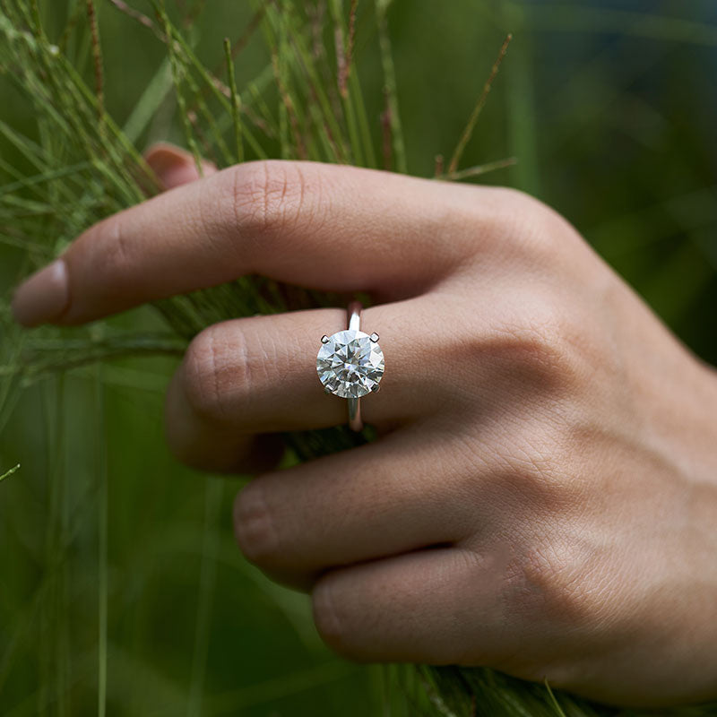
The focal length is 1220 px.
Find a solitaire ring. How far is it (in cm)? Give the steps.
Position in the image: (350, 364)
Endpoints: (350, 303), (352, 429)
Size in the image = √((352 − 350)² + (429 − 303)²) = 126 px
Real size ≈ 1.7 cm
Distance = focal length × real size ÷ size in the image = 1220 × 1.7 ÷ 126 = 16.5 cm
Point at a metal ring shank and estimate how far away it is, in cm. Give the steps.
Position in the image: (355, 401)
Endpoints: (354, 301), (355, 430)
Size in the image = √((355 − 354)² + (430 − 301)²) = 129 px
Real size ≈ 1.8 cm
Distance = focal length × real size ÷ size in the image = 1220 × 1.8 ÷ 129 = 17.0 cm
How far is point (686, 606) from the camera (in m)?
0.181
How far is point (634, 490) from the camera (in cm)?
18.2
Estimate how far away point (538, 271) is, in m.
0.181
